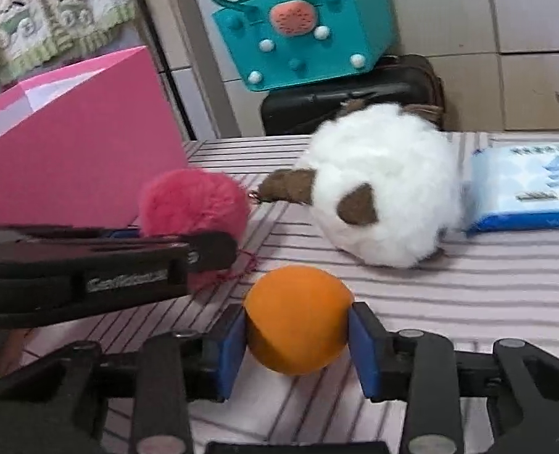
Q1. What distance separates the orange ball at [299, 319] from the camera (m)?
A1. 0.14 m.

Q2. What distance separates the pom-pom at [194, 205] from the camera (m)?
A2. 0.23 m.

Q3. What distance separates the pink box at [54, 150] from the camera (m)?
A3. 0.27 m.

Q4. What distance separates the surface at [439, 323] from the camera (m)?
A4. 0.19 m.

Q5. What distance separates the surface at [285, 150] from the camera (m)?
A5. 0.37 m.

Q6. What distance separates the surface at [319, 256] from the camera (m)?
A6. 0.25 m.

